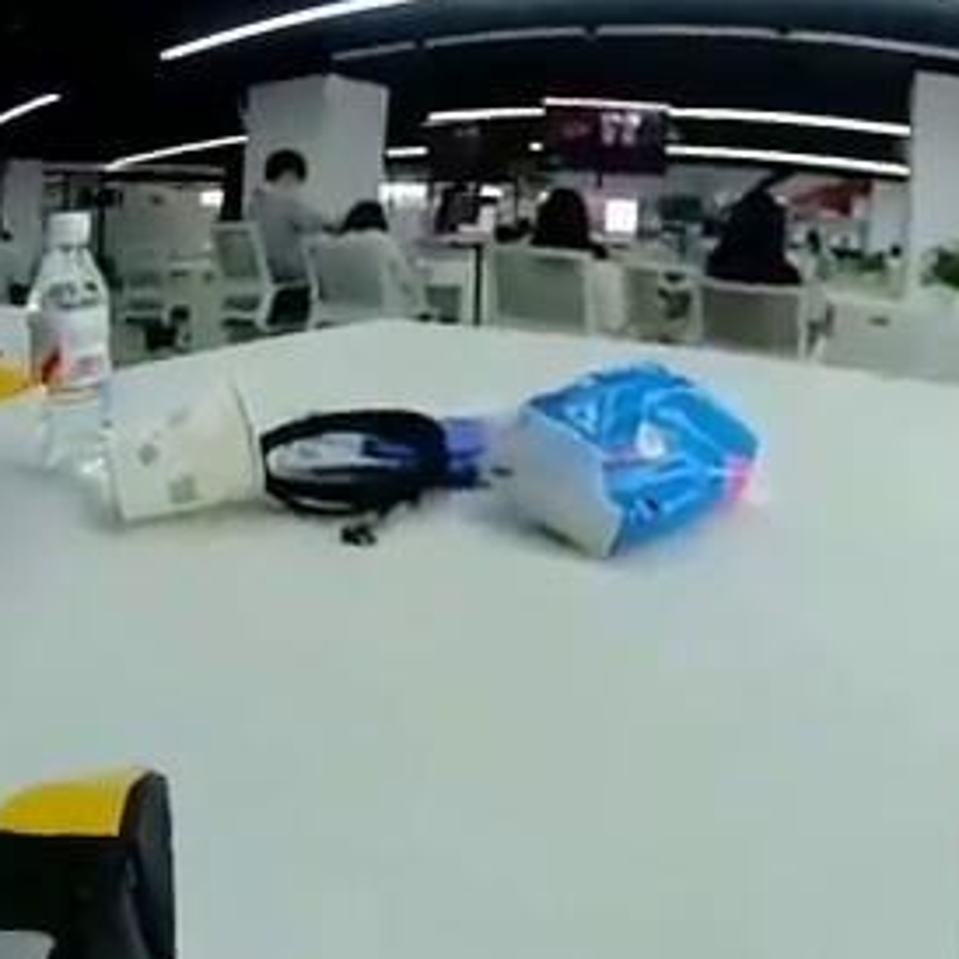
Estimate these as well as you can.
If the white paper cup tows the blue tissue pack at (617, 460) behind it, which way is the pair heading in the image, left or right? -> left
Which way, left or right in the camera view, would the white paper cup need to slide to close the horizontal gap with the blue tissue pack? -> right
